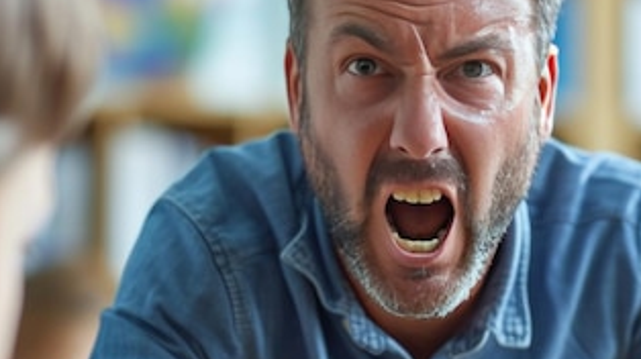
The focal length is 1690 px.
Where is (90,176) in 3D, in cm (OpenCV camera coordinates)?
(-60, -1, 441)

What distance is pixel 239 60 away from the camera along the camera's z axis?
457 centimetres

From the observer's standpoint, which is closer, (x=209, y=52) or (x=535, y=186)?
(x=535, y=186)

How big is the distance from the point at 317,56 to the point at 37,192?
2.26 feet

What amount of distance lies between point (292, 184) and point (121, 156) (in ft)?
9.18

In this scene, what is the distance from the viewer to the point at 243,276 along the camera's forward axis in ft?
4.96

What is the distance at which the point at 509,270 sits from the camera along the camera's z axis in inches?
61.7

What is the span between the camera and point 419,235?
1.52 meters

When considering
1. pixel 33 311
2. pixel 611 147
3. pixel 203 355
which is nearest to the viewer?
pixel 203 355

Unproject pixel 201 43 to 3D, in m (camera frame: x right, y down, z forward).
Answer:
(-0.32, -0.36, 4.46)

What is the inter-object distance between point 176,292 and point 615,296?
0.41 meters

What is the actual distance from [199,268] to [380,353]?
19 cm

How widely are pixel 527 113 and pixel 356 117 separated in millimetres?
161

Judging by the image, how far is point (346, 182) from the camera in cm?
150

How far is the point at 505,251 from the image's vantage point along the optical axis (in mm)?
1576

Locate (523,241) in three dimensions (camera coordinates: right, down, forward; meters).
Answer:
(0.19, 0.06, 1.58)

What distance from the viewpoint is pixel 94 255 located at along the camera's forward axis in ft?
14.2

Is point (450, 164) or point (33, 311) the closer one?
point (450, 164)

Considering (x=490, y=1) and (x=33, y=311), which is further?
(x=33, y=311)

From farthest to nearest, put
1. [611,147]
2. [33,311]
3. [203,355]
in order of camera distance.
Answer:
[611,147] → [33,311] → [203,355]

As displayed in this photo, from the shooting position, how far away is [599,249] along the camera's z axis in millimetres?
1588

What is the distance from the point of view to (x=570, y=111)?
171 inches

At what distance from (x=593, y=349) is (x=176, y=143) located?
297 centimetres
